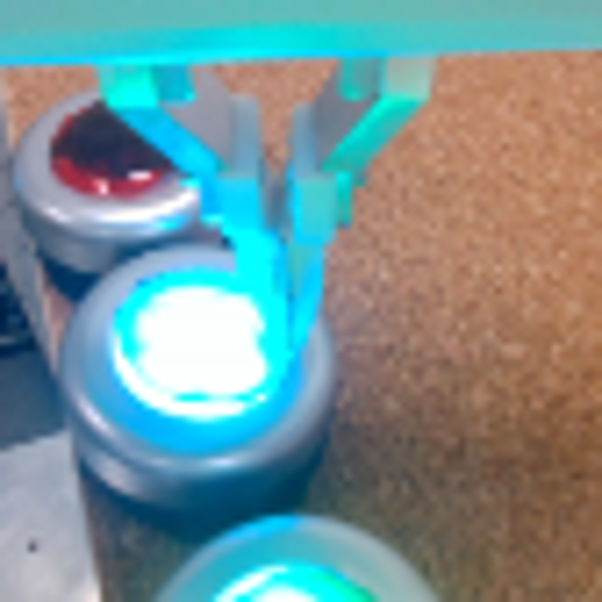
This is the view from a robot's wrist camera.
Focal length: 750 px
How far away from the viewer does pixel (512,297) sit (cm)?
Around 24.0 cm
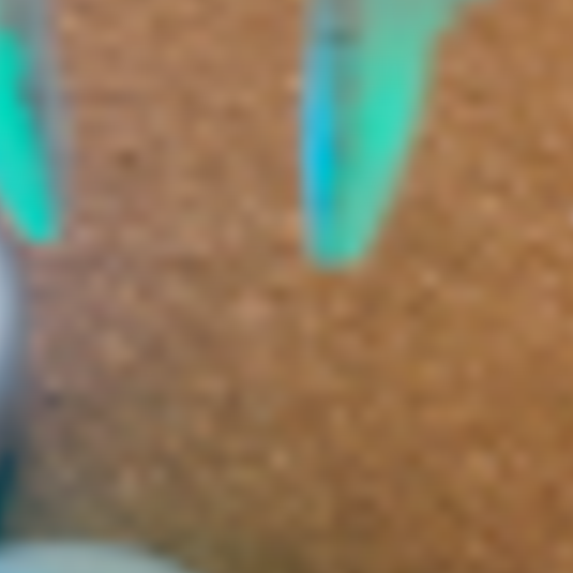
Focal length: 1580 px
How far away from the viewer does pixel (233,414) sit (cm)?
Around 26.8 cm
